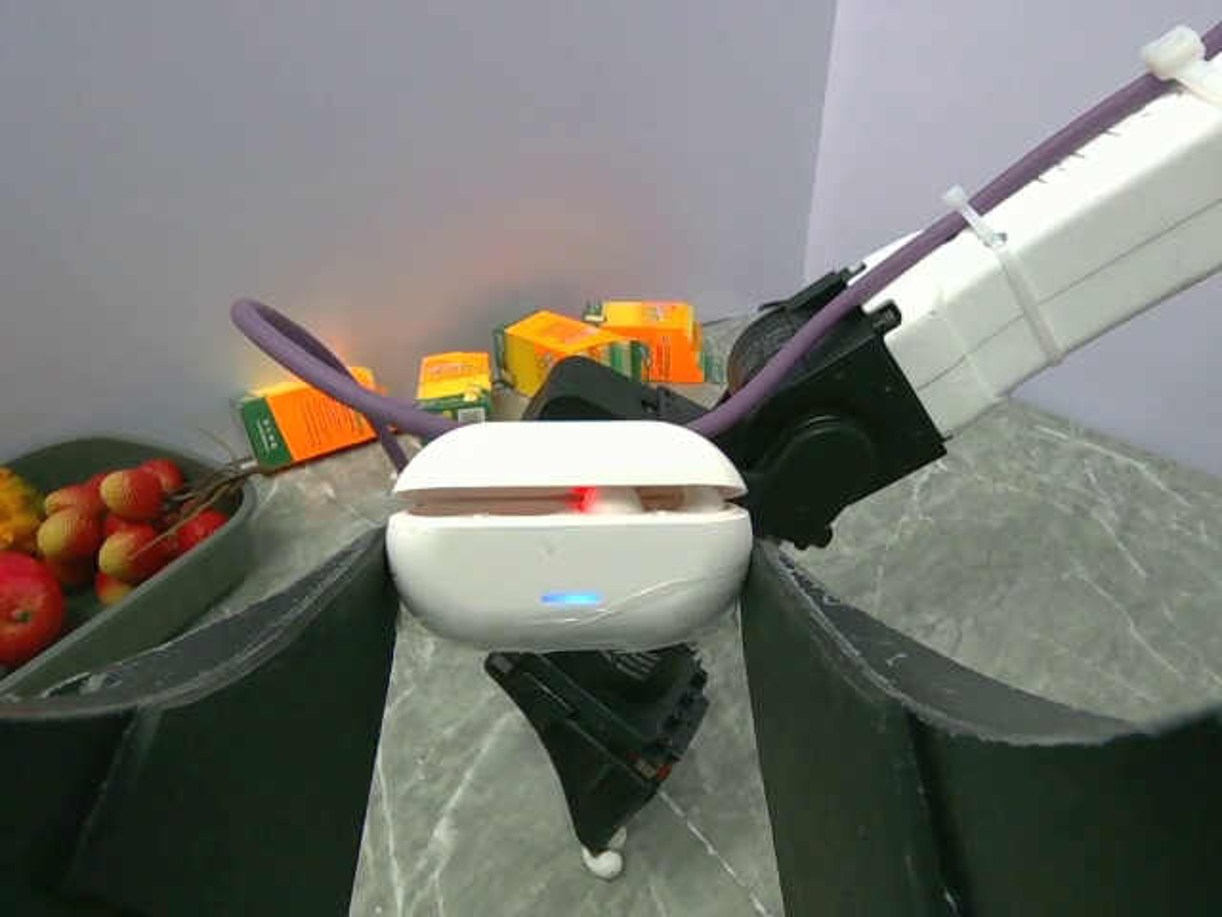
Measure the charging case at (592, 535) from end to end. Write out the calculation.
Physical span ~ 6.4 cm
Endpoints: (388, 535), (751, 535)
Span in the image = 751 - 388 = 363 px
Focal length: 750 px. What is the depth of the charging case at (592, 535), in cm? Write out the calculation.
Depth = focal length * physical span / span in the image = 750 * 6.4 / 363 = 13.2 cm
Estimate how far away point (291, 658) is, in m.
0.091
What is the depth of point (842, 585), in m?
0.561
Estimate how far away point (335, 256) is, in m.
0.721
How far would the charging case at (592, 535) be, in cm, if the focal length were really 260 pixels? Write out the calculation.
Depth = focal length * physical span / span in the image = 260 * 6.4 / 363 = 4.6 cm
